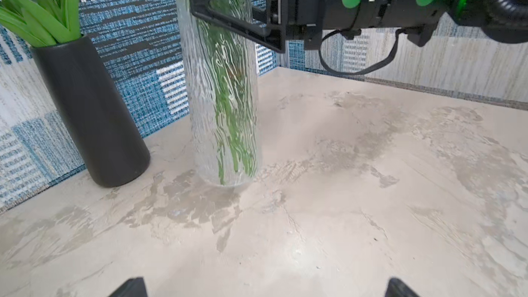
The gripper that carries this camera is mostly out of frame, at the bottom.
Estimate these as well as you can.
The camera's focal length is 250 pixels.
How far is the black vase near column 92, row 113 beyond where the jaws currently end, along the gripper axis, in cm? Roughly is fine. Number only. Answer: 29
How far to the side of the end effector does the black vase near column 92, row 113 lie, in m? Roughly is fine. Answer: left: 0.24
